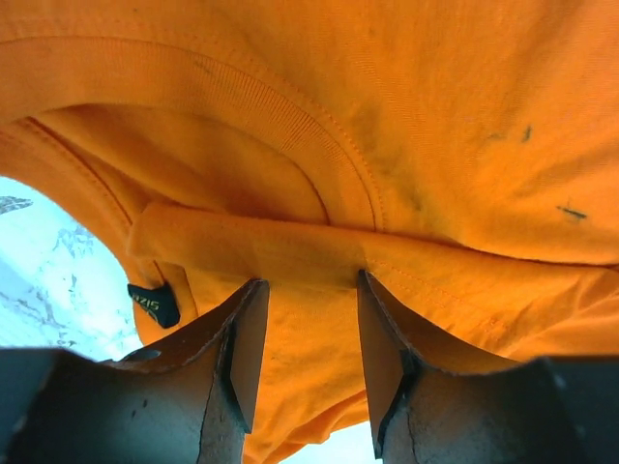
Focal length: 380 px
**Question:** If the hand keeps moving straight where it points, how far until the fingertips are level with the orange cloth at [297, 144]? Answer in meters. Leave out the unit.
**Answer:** 0.015

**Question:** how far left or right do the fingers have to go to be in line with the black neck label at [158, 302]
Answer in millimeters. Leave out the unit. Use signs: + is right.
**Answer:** -58

